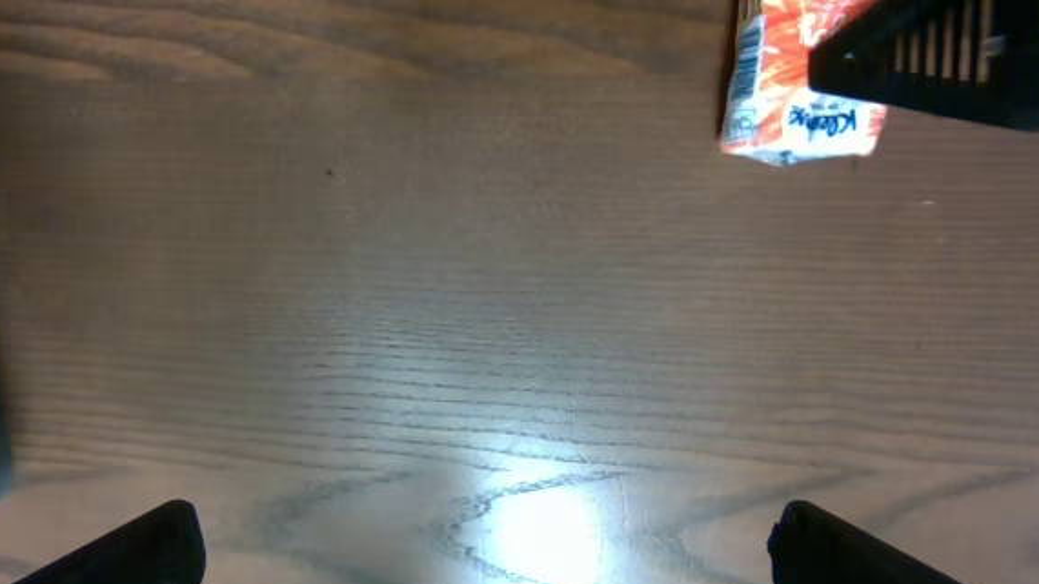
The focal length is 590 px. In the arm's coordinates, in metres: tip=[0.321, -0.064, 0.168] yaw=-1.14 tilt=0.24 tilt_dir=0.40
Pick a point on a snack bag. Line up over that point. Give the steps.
Snack bag: at (790, 124)
Where the gripper would land: (476, 317)
Gap right in the picture ≈ 0.123 m
Gap up in the picture ≈ 0.083 m
Picture right, in the arm's axes = (cos(yaw), sin(yaw)) = (cos(-1.14), sin(-1.14)) = (0.418, -0.909)
Picture up, in the arm's axes = (-sin(yaw), cos(yaw)) = (0.909, 0.418)
Move = gap right × picture right + gap up × picture up = 0.123 × (0.418, -0.909) + 0.083 × (0.909, 0.418) = (0.127, -0.077) m
Target = tip + move = (0.321, -0.064) + (0.127, -0.077) = (0.448, -0.141) m
Length of the move = √(0.127² + (-0.077)²) = 0.149 m
Lined up to begin with (within 0.02 m)? 0.149 ≥ 0.02, so no
